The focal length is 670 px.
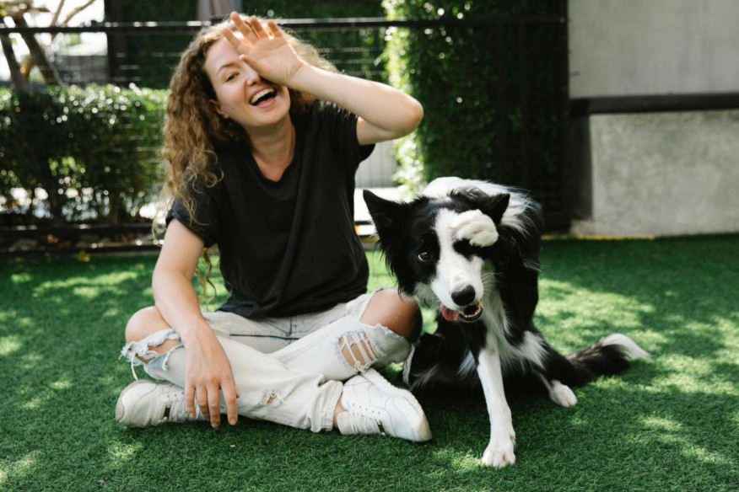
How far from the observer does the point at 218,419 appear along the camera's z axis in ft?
6.64

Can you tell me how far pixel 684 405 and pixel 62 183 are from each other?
4.78 m

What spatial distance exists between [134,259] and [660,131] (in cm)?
430

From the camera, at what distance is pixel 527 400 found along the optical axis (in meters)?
2.43

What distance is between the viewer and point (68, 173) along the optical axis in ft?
17.5

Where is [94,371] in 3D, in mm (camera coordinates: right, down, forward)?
(-1169, 533, 2848)

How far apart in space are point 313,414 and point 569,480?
0.82 m

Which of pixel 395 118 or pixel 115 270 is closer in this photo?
pixel 395 118

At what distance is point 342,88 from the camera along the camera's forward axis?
2.30 metres

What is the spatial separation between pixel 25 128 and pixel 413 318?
13.4ft

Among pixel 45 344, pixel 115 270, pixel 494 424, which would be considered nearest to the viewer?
pixel 494 424

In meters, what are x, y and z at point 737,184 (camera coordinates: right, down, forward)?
(2.95, -0.50, 5.35)

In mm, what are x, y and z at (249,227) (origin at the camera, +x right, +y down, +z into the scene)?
(-446, -70, 2480)

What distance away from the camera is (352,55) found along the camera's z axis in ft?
23.6

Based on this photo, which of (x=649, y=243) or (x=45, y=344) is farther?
(x=649, y=243)

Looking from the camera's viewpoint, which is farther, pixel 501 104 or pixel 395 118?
pixel 501 104

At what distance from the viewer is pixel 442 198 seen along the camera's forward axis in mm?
2062

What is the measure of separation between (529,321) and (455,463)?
1.82 feet

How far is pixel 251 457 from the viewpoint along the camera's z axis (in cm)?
204

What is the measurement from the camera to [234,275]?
2.58m

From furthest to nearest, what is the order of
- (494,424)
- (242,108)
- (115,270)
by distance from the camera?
(115,270) > (242,108) > (494,424)

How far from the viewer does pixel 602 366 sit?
102 inches

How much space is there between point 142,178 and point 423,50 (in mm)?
2499
